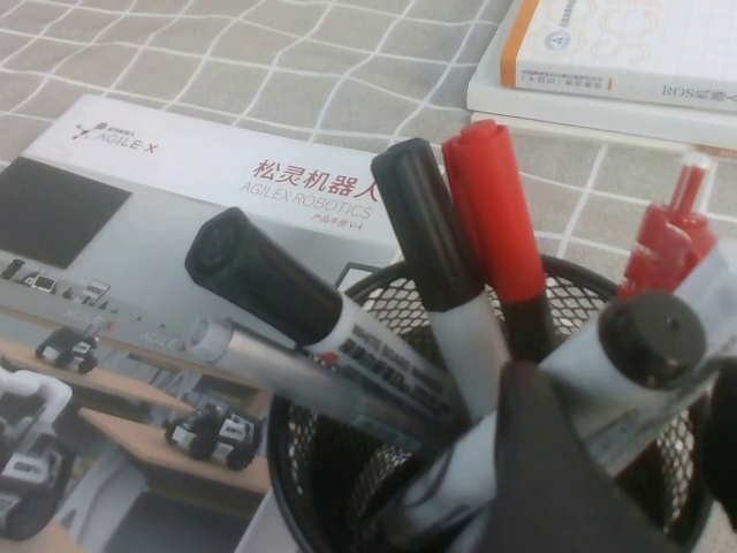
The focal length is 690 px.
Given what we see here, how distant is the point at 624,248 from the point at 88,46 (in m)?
0.360

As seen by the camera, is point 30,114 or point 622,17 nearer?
point 622,17

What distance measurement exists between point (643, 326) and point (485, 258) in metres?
0.058

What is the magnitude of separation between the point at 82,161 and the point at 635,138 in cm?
26.5

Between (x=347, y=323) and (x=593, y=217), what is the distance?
0.628 ft

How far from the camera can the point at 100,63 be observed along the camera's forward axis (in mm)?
441

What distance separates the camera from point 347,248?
0.936 ft

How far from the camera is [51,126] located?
366 mm

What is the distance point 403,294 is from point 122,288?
155mm

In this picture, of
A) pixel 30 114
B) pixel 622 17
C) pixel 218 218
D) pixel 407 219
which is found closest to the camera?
pixel 218 218

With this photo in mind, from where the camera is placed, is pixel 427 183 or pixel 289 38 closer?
pixel 427 183

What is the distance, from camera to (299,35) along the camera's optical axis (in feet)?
1.412

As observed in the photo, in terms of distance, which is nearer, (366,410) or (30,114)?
(366,410)

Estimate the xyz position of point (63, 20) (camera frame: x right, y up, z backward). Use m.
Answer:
(-0.205, 0.184, -0.487)

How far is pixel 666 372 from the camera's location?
101mm

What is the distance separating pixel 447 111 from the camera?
36.2cm

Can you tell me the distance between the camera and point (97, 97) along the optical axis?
378 millimetres

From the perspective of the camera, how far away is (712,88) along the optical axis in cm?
29.8

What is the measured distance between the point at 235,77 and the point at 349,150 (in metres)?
0.124

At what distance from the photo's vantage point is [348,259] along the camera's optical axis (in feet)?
0.922

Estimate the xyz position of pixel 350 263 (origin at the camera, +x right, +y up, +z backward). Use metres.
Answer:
(-0.004, 0.009, -0.280)

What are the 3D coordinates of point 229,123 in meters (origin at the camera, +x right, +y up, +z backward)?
(-0.071, 0.088, -0.380)

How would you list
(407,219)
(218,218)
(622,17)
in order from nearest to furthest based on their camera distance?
1. (218,218)
2. (407,219)
3. (622,17)
